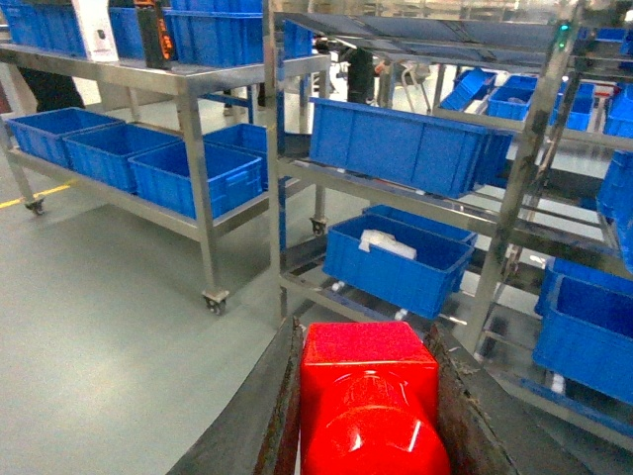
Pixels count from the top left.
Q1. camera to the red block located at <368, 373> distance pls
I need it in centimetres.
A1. 8.4 centimetres.

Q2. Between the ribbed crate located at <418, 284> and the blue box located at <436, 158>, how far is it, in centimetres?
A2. 40.2 centimetres.

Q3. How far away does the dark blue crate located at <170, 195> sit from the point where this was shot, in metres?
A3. 1.486 metres.

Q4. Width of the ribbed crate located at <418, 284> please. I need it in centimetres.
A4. 43.5 centimetres.

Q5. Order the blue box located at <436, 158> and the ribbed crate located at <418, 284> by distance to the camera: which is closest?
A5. The blue box.

